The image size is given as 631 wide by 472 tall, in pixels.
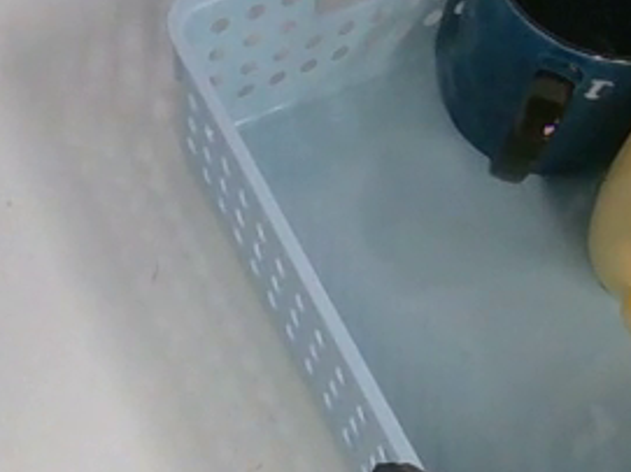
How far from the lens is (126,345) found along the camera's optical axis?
15.48 inches

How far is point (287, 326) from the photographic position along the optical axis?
38.9 centimetres

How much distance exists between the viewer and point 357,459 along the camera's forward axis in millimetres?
375

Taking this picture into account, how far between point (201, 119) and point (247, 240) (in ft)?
0.160

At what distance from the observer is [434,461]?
0.393 meters

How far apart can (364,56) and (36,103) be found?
14.2 centimetres

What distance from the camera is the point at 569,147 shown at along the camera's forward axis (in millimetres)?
424

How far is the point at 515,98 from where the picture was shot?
408 millimetres

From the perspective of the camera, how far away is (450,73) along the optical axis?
44.6cm

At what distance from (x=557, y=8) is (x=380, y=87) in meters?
0.075

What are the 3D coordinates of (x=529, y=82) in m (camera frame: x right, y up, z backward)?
(0.073, 0.054, -0.396)

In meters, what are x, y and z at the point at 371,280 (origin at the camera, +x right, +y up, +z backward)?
(0.021, -0.019, -0.423)

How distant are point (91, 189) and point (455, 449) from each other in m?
0.180

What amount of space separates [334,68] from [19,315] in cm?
16.9

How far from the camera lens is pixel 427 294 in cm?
42.4

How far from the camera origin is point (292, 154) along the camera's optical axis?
443mm

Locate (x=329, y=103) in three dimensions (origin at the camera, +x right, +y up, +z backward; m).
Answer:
(0.003, 0.056, -0.456)

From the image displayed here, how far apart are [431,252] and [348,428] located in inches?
3.81
